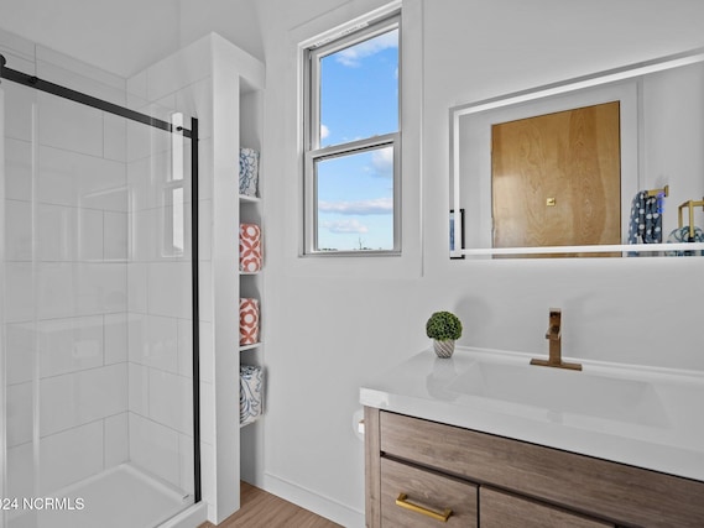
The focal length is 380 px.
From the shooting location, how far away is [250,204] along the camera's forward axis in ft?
6.95

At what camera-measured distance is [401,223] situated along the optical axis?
162 centimetres

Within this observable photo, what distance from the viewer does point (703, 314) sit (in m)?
1.05

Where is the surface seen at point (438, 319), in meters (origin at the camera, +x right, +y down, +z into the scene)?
(0.30, 0.19, 1.31)

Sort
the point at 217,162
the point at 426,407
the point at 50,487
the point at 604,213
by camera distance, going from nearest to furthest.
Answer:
1. the point at 426,407
2. the point at 604,213
3. the point at 50,487
4. the point at 217,162

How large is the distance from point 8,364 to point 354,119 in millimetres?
1626

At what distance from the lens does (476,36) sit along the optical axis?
141 centimetres

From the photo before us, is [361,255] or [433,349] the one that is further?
[361,255]

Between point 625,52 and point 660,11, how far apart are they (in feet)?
0.42

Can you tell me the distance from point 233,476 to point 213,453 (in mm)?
189

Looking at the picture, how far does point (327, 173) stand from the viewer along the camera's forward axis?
6.23 feet

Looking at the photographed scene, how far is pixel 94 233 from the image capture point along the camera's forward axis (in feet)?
5.13

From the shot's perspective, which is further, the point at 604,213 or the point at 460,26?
the point at 460,26

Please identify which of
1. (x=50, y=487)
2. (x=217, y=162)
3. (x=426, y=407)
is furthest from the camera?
(x=217, y=162)

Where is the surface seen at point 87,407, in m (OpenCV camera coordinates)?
(-1.04, 0.56, 1.55)

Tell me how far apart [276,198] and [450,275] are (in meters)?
1.02

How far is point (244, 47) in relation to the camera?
2182 millimetres

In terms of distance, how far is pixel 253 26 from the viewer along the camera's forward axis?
7.01 ft

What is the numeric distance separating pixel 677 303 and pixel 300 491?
179 cm

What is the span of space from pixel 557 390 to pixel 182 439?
1637 mm

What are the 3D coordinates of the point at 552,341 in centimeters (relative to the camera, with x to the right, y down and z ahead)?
(64, 25, 119)

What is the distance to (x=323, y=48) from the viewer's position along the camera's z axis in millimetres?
1922
